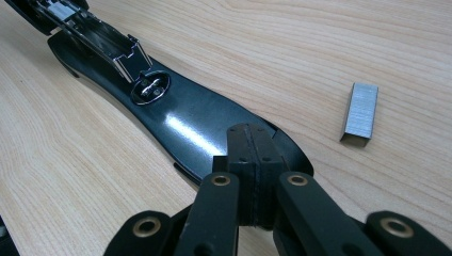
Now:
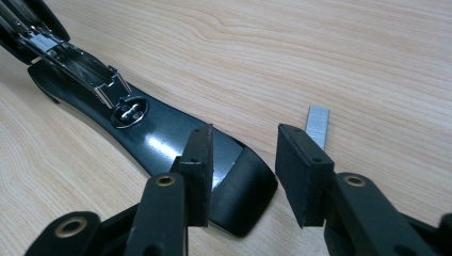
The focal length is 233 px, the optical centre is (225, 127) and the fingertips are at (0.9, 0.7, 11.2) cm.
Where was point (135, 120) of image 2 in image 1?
[156, 96]
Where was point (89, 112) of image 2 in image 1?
[108, 87]
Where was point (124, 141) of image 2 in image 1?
[144, 118]
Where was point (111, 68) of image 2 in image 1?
[131, 38]
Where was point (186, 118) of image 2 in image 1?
[211, 96]
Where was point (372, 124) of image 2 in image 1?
[430, 105]
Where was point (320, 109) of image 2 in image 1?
[366, 87]
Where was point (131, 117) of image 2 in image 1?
[152, 93]
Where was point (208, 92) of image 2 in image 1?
[235, 66]
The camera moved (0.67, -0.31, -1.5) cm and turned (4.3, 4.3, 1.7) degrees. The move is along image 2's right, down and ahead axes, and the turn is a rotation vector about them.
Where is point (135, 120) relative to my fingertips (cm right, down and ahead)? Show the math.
Same point in image 1: (156, 96)
Lens distortion: small
Without the rotation = (156, 96) rotated by (-4.3, -4.3, -1.7) degrees = (136, 115)
Disparity in y = 115 - 120 = -5 px, too small to triangulate
Depth: about 16.0 cm
Right of the camera = (x - centre x) * depth / focal length = (135 - 225) * 16.0 / 233 = -6.2 cm
Down from the camera = (y - centre y) * depth / focal length = (120 - 127) * 16.0 / 233 = -0.5 cm
Offset = (right, down, depth) - fingertips = (-6.2, -0.5, 16.0) - (0.9, 0.7, 11.2) = (-7.1, -1.2, 4.8) cm
Between the fingers? no
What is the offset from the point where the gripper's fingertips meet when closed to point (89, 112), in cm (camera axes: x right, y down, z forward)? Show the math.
Same point in image 1: (108, 87)
Lens distortion: small
Without the rotation = (108, 87) rotated by (-4.3, -4.3, -1.7) degrees = (86, 107)
Disparity in y = 107 - 112 = -5 px, too small to triangulate
Depth: about 17.0 cm
Right of the camera: about -10.1 cm
Down from the camera: about -1.1 cm
Offset = (right, down, depth) - fingertips = (-10.1, -1.1, 17.0) - (0.9, 0.7, 11.2) = (-11.0, -1.8, 5.8) cm
Between the fingers? no
